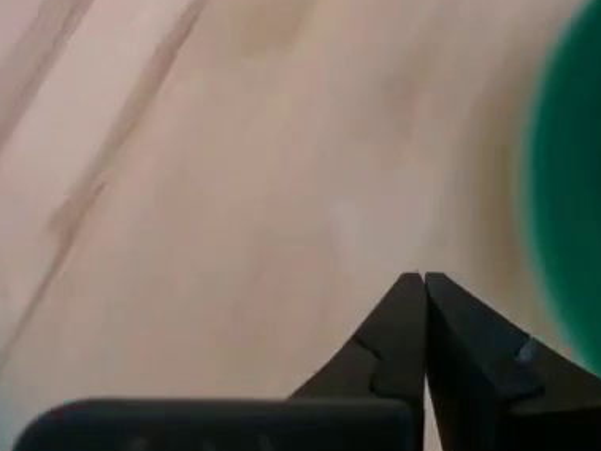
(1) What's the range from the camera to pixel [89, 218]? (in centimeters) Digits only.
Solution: 23.9
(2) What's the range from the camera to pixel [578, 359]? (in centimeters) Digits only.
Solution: 17.8
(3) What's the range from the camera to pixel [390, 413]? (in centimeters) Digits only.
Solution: 3.5
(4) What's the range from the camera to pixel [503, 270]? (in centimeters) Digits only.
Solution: 22.7
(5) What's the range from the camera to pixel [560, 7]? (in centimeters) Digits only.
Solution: 24.1
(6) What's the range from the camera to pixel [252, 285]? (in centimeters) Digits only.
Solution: 23.2
